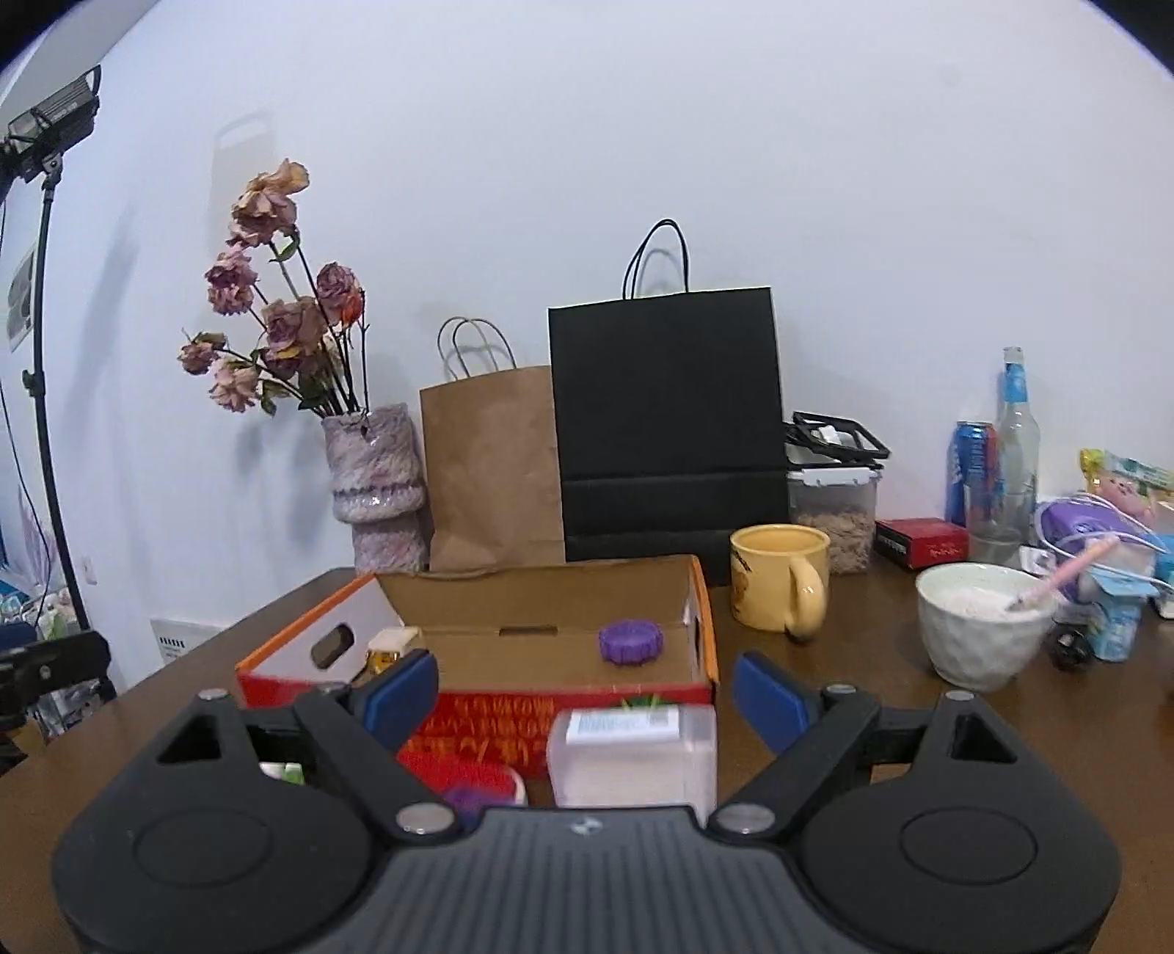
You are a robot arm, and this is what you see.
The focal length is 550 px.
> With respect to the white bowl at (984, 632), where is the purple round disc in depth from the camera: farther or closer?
farther
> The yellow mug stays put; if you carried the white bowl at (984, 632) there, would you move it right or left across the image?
left
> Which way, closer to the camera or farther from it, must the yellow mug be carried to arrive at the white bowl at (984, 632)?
closer
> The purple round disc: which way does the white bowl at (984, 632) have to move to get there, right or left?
left
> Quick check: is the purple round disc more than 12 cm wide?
no
